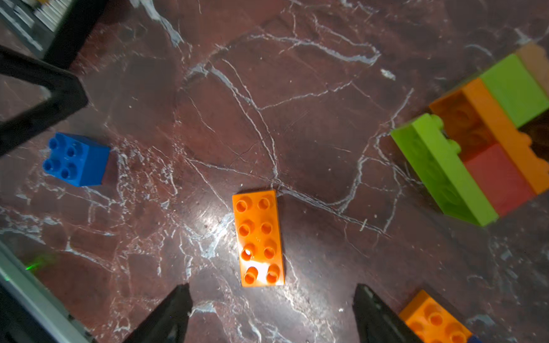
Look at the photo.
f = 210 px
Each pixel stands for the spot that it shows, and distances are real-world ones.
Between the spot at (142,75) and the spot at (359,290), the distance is 21cm.
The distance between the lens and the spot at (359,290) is 9cm.
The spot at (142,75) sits 17cm from the camera.
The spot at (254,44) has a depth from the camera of 16cm.
